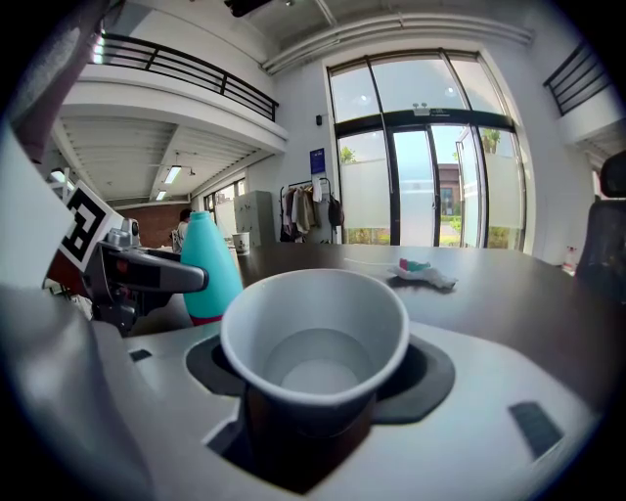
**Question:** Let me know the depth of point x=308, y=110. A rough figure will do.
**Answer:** I'd estimate 2.3m.

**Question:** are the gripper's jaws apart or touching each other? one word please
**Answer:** apart

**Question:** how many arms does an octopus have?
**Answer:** eight arms

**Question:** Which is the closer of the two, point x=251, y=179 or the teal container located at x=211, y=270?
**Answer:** The teal container located at x=211, y=270.

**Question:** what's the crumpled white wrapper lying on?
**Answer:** the dark table

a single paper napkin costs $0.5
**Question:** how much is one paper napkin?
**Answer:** $0.5

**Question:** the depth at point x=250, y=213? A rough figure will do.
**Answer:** Roughly 3.0m from the viewpoint.

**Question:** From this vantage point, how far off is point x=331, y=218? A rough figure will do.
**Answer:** I'd say 2.2m.

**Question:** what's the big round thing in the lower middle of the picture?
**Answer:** it's a light grey or white cup, seen from above its rim.

